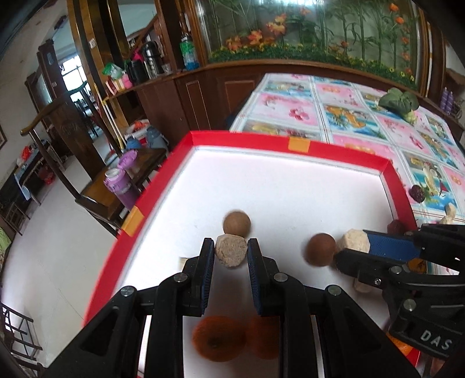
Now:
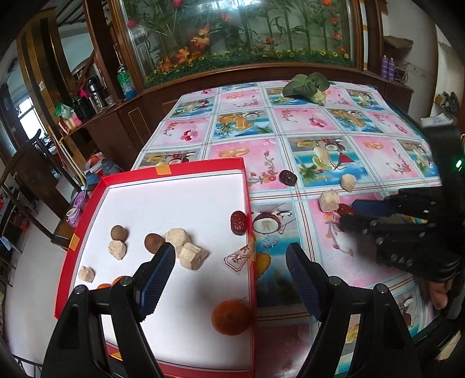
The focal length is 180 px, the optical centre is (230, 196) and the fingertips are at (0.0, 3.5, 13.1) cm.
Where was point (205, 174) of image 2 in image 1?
[345, 165]
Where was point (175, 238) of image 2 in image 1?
[358, 243]
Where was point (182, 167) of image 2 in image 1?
[322, 148]
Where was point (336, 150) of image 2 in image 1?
[437, 176]
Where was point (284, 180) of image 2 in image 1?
[416, 195]
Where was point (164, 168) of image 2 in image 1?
[300, 143]
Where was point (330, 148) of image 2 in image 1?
[432, 173]
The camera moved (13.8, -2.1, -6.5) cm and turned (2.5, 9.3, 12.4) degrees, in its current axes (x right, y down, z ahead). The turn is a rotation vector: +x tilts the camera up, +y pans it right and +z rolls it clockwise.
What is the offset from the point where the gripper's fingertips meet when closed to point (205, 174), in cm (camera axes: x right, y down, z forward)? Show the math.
In image 1: (345, 165)
Lens distortion: too large to triangulate
Depth ≈ 26.9 cm
Right of the camera ≈ -3.9 cm
Down from the camera ≈ -3.4 cm
Offset = (right, down, depth) − fingertips = (-3.9, -3.4, 26.9) − (0.0, 3.5, 13.1) = (-3.9, -6.9, 13.8) cm
Between the fingers? no
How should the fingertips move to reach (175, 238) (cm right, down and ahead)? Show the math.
In image 1: (358, 243)
Lens distortion: too large to triangulate
Depth ≈ 17.7 cm
Right of the camera ≈ -5.7 cm
Down from the camera ≈ 4.3 cm
Offset = (right, down, depth) − fingertips = (-5.7, 4.3, 17.7) − (0.0, 3.5, 13.1) = (-5.7, 0.8, 4.6) cm
Between the fingers? no
